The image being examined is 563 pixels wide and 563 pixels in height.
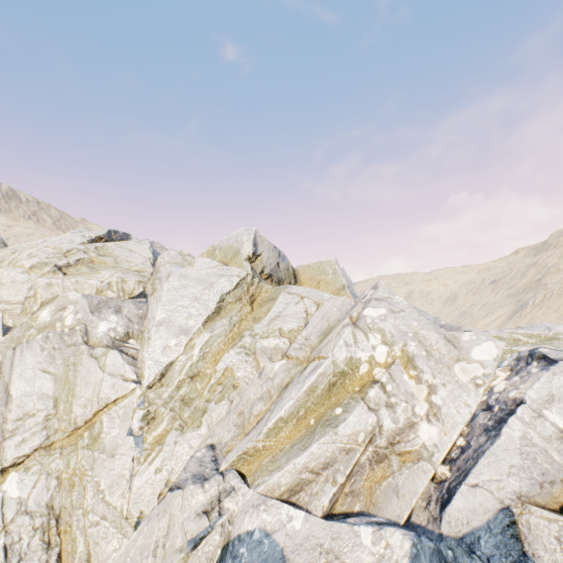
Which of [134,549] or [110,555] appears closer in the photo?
[134,549]

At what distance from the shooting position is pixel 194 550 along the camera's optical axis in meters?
7.13

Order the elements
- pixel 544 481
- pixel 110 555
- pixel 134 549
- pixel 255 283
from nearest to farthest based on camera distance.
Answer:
pixel 544 481 → pixel 134 549 → pixel 110 555 → pixel 255 283

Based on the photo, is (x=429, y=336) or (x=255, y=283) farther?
(x=255, y=283)

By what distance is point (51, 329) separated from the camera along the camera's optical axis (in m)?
16.1

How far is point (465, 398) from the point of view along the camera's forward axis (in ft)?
24.4

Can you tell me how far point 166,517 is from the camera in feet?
27.4

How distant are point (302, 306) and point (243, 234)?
252 inches

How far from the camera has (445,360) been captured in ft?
28.1

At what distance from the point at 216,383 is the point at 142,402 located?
9.56 ft

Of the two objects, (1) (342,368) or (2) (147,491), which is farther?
(2) (147,491)

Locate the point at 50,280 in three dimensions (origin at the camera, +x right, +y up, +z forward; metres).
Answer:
(-13.33, 0.07, 18.50)

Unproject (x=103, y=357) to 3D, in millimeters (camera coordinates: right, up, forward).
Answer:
(-7833, -3357, 14100)

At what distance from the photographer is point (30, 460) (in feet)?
40.5

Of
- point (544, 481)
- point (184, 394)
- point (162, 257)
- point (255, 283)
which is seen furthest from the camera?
point (162, 257)

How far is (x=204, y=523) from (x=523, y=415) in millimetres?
7739

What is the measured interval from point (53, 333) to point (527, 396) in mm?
18355

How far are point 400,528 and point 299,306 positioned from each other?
1052 centimetres

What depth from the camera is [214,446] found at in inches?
415

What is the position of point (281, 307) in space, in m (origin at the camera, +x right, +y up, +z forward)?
(-0.02, -1.30, 15.53)

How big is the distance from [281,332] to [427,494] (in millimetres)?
8610

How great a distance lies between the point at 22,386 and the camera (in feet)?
45.2

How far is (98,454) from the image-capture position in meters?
11.9
